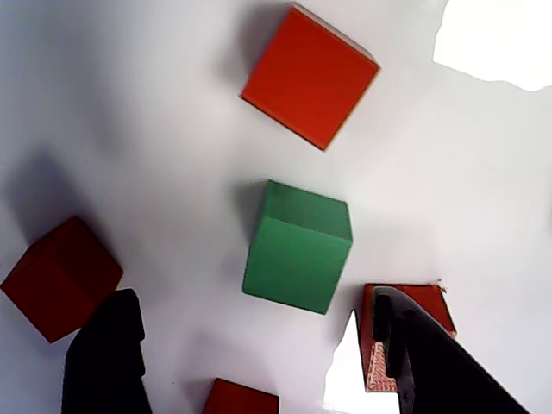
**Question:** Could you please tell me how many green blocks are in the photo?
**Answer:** There is one green block.

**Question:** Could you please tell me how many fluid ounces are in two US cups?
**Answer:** 16 US fluid ounces

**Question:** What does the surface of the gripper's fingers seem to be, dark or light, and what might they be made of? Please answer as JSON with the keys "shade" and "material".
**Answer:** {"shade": "dark", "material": "possibly plastic or rubber, though it is hard to be certain"}

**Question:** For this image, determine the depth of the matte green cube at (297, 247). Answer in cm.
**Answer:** 10.6

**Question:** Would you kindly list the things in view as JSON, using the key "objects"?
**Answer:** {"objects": ["red blocks", "green block", "dark gripper fingers", "pale surface"]}

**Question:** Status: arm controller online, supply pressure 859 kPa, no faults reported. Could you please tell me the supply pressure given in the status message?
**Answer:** 859 kPa

